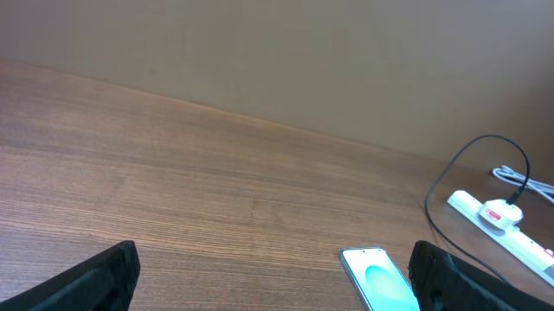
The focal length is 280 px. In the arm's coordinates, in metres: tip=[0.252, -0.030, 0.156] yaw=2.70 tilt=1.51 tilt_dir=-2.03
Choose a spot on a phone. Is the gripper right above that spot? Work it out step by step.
Phone: at (382, 284)
Where the gripper would land: below the image
Error right in the image ≈ 0.177 m
Error up in the image ≈ 0.137 m
Image right, in the arm's axes = (cos(yaw), sin(yaw)) = (cos(2.70), sin(2.70)) = (-0.904, 0.427)
Image up, in the arm's axes = (-sin(yaw), cos(yaw)) = (-0.427, -0.904)
Move = error right · image right + error up · image up = 0.177 · (-0.904, 0.427) + 0.137 · (-0.427, -0.904) = (-0.219, -0.048) m
Target = tip + move = (0.252, -0.030) + (-0.219, -0.048) = (0.033, -0.078) m
Distance to move = √((-0.219)² + (-0.048)²) = 0.224 m
Lined up (within 0.02 m)? 0.224 ≥ 0.02, so no
